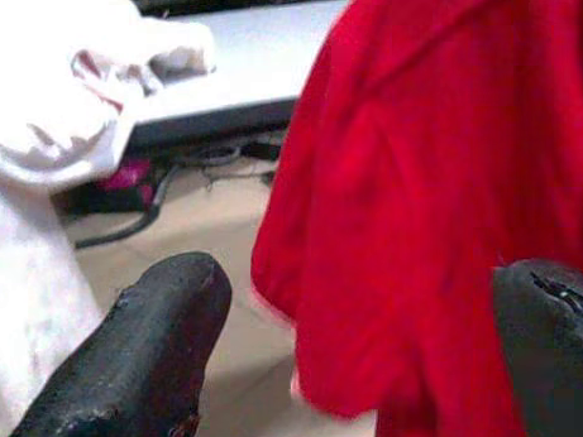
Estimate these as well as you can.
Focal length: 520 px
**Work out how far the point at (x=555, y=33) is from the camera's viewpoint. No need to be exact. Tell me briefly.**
Approximately 0.17 meters.

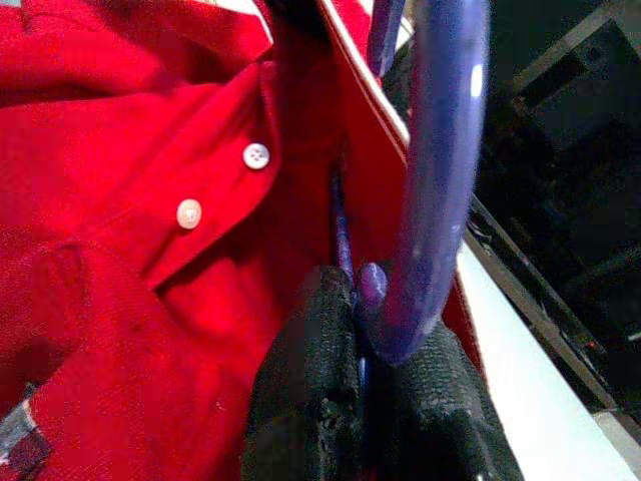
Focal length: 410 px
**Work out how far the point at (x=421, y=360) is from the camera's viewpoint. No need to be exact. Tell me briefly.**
Approximately 0.06 meters.

